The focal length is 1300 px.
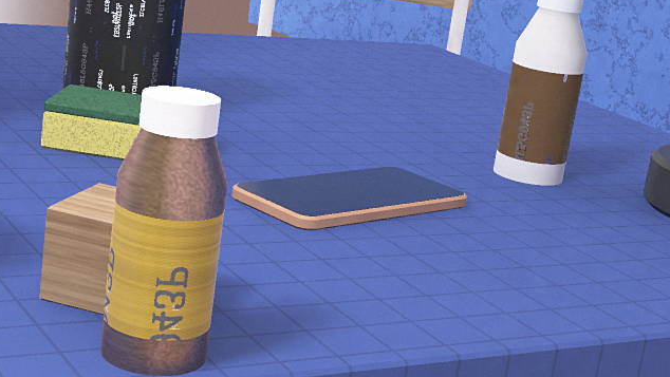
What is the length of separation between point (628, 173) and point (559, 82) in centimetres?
12.8

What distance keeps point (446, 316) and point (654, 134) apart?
564 millimetres

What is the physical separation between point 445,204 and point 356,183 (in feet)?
0.183

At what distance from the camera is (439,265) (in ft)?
2.263

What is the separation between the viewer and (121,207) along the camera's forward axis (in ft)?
1.633

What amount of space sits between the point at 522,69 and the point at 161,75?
0.244 meters

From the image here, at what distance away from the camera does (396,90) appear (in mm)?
1152

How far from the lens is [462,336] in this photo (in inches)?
23.41

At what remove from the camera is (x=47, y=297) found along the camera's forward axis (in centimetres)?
56.4

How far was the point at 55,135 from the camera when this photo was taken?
2.620ft

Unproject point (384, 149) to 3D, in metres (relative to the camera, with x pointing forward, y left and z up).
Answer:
(0.928, -0.035, 0.028)

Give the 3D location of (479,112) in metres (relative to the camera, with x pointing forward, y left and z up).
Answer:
(1.108, -0.123, 0.065)

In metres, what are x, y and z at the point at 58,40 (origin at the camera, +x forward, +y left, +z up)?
(1.152, 0.244, 0.130)

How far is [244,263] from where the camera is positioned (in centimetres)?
65.0

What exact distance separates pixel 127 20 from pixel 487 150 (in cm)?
28.7

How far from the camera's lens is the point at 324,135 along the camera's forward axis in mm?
943

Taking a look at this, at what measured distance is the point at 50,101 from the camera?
79.5 centimetres
